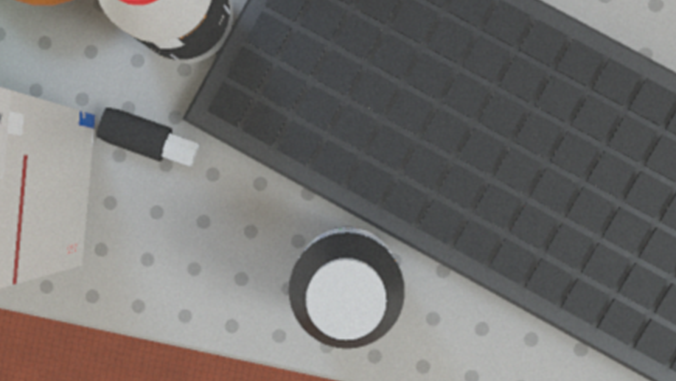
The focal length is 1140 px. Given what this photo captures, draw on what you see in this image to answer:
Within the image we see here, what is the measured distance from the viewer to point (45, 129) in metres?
0.470

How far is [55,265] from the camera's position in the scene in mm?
506

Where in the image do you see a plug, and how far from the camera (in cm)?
(145,137), 54.5 cm

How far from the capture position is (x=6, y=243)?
16.90 inches

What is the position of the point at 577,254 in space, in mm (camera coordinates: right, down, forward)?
(110, 30, 540)

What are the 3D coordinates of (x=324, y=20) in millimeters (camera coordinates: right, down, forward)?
(-7, -80, 541)

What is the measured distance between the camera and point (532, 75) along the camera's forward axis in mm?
540

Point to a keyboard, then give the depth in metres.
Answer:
(581, 184), 0.543 metres

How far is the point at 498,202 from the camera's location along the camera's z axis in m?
0.540

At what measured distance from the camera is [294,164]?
544 mm

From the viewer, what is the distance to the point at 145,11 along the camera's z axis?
444mm

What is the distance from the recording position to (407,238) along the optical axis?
54.4 cm

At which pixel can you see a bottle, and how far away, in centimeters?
[347,288], 43.3 centimeters
